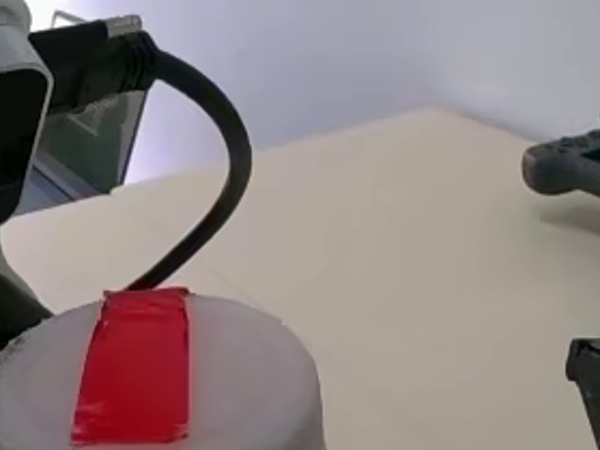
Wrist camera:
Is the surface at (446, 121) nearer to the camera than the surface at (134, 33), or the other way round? The surface at (134, 33)
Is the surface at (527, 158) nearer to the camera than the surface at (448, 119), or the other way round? The surface at (527, 158)
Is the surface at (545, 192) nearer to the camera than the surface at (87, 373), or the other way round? The surface at (87, 373)
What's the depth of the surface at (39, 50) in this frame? 5.8 inches
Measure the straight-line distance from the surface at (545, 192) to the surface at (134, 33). 21.7 inches
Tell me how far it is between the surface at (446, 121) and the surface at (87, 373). 33.0 inches
